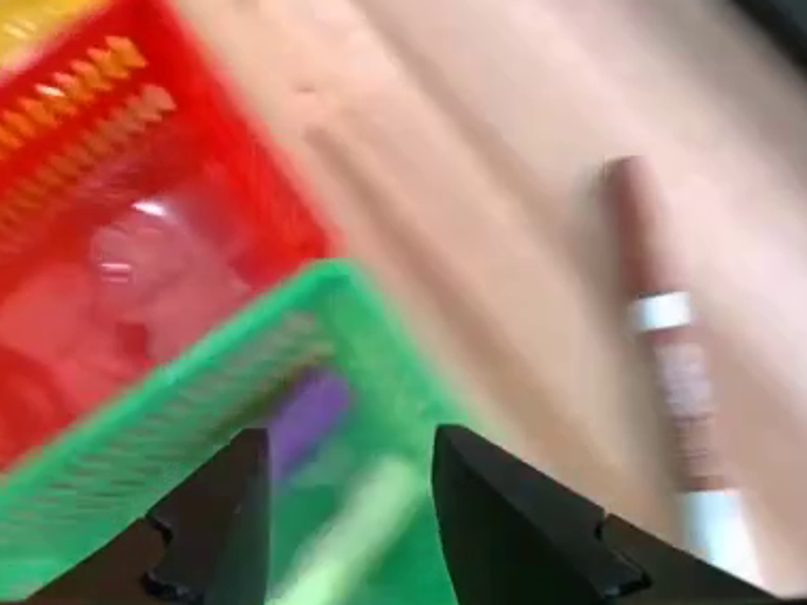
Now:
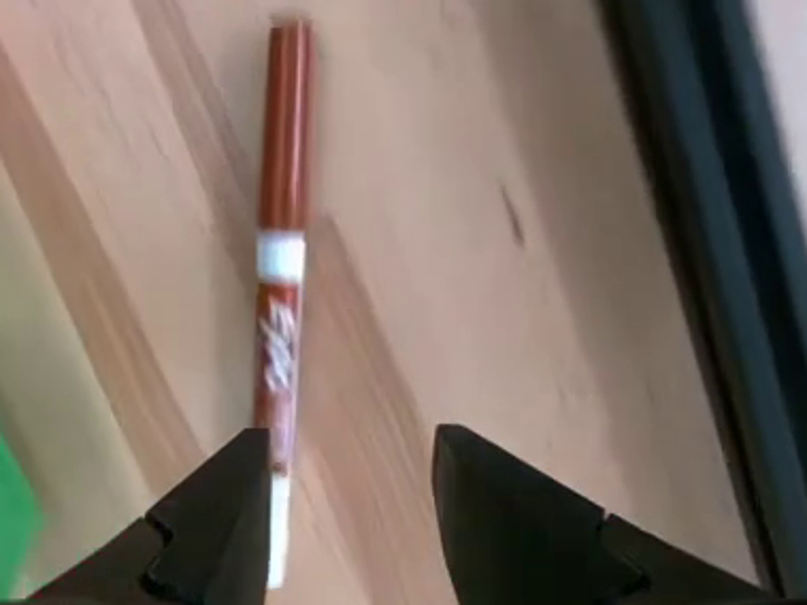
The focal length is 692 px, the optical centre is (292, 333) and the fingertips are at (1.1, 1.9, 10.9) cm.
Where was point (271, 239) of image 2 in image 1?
[648, 299]
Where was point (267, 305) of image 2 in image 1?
[652, 353]
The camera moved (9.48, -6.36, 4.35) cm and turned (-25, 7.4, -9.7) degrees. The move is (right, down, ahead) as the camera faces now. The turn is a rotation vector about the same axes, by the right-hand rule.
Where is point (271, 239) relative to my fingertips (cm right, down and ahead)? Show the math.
Match in image 1: (648, 299)
Lens distortion: small
With the camera's turn undone = (648, 299) rotated by (25, -7.4, 9.7) degrees = (598, 42)
Disparity in x = 598 - 271 = 327 px
Pixels from centre = 598 - 292 = 306 px
Depth = (focal length · move right - pixels from centre · move ahead) / disparity = (692 · 9.48 - 306 · 4.35) / 327 = (6560.16 - 1331.1) / 327 = 5229.06 / 327 = 16.0 cm
Right of the camera = (x - centre x) · depth / focal length = (271 - 292) · 16.0 / 692 = -0.5 cm
Down from the camera = (y - centre y) · depth / focal length = (239 - 333) · 16.0 / 692 = -2.2 cm
Offset = (right, down, depth) - fingertips = (-0.5, -2.2, 16.0) - (1.1, 1.9, 10.9) = (-1.6, -4.1, 5.1) cm
If I closed now, would that point be between the fingertips? no
